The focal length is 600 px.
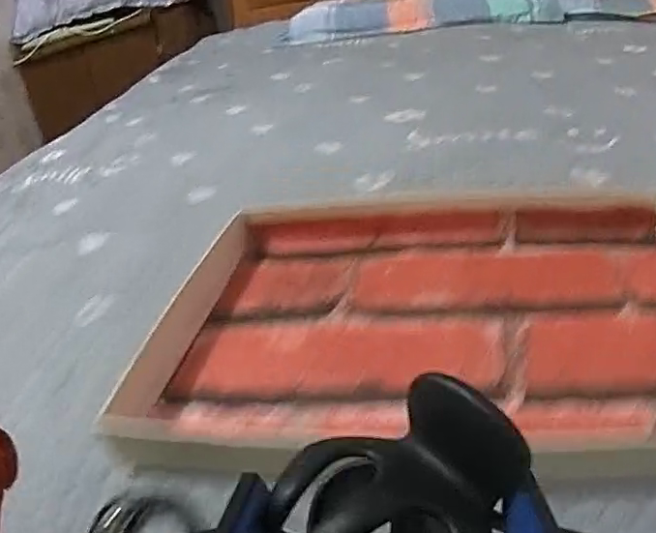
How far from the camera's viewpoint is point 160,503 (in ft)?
0.894

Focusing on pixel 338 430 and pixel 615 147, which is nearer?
pixel 338 430

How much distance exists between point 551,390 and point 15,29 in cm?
212.2

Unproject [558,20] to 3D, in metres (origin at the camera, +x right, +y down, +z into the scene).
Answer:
(0.530, -0.598, 1.260)

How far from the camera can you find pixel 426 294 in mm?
385

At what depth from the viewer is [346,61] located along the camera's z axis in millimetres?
1125

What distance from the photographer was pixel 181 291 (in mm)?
382

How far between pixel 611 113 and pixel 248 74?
74.9 cm

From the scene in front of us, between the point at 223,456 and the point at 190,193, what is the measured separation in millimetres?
413

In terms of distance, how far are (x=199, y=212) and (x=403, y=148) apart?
0.742 feet

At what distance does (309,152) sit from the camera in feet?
2.238

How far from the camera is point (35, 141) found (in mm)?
1933

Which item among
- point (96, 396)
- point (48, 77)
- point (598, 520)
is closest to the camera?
point (598, 520)

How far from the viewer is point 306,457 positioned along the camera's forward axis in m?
0.120

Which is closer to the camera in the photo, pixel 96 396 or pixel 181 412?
pixel 181 412

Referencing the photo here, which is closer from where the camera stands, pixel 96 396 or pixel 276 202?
pixel 96 396

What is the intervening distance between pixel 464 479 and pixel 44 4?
6.960ft

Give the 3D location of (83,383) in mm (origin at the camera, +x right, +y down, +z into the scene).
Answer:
(-164, 74, 370)

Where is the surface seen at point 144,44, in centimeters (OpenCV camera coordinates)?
(-57.1, -68.9, 169.9)

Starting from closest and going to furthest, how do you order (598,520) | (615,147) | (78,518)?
(598,520)
(78,518)
(615,147)

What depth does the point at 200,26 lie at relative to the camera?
1.877m

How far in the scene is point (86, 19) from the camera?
5.625 ft

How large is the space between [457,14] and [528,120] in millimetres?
794
